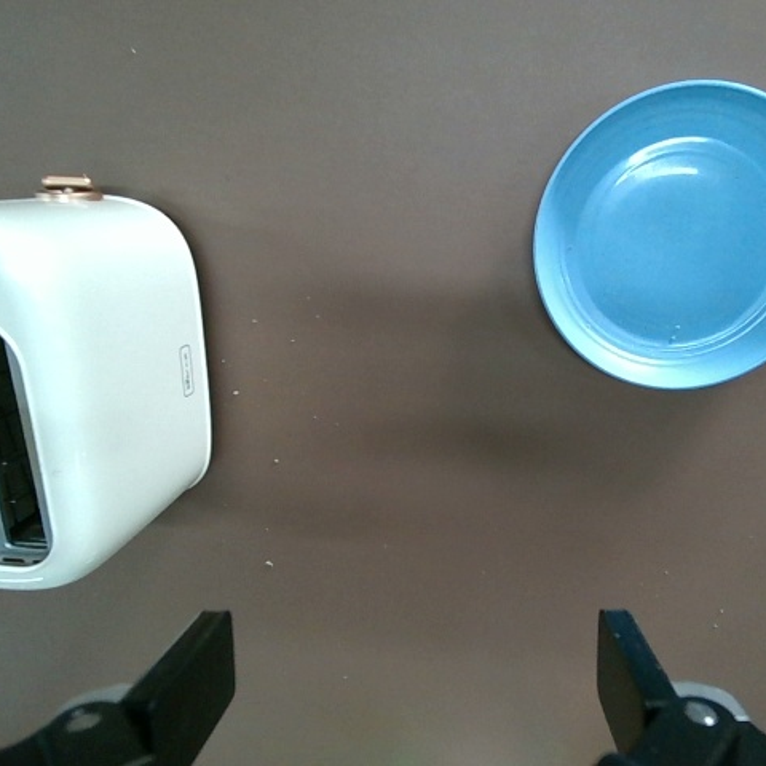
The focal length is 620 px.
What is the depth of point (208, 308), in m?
0.47
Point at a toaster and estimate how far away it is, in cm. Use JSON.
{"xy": [78, 388], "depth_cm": 33.5}
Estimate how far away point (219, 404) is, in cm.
49.8
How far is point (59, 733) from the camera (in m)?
0.10
